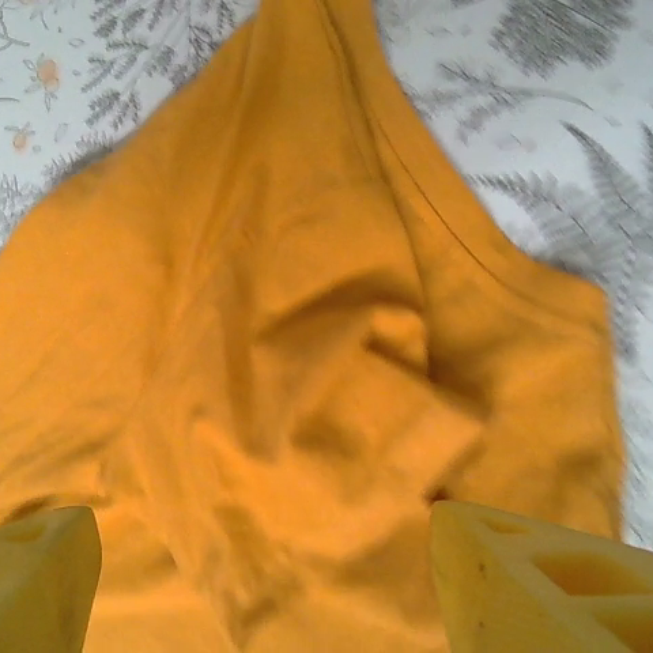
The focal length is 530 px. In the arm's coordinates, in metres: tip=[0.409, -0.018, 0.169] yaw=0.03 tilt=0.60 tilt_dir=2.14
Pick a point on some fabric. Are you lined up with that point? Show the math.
Fabric: at (261, 336)
Where the gripper would land if lowered straight down: (364, 435)
Error right in the image ≈ -0.047 m
Error up in the image ≈ 0.041 m
Image right, in the arm's axes = (cos(yaw), sin(yaw)) = (cos(0.03), sin(0.03)) = (1.000, 0.030)
Image up, in the arm's axes = (-sin(yaw), cos(yaw)) = (-0.030, 1.000)
Move = error right * image right + error up * image up = -0.047 * (1.000, 0.030) + 0.041 * (-0.030, 1.000) = (-0.048, 0.040) m
Target = tip + move = (0.409, -0.018) + (-0.048, 0.040) = (0.361, 0.022) m
Distance to move = sqrt((-0.048)^2 + 0.040^2) = 0.062 m
Lined up (within 0.02 m)? 0.062 >= 0.02, so no
